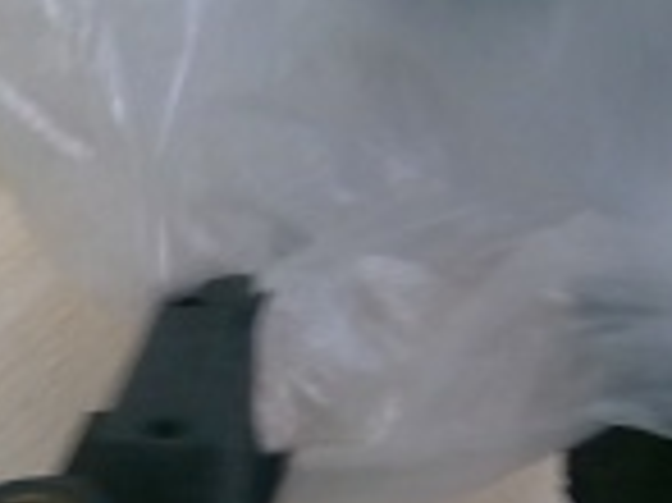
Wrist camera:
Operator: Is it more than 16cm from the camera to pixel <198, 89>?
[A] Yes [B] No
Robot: [B] No
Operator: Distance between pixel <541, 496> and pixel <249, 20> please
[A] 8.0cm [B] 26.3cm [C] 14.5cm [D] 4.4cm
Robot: [A] 8.0cm
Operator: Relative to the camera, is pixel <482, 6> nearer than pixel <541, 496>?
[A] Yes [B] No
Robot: [A] Yes
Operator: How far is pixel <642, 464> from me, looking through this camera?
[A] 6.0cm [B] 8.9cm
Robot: [B] 8.9cm
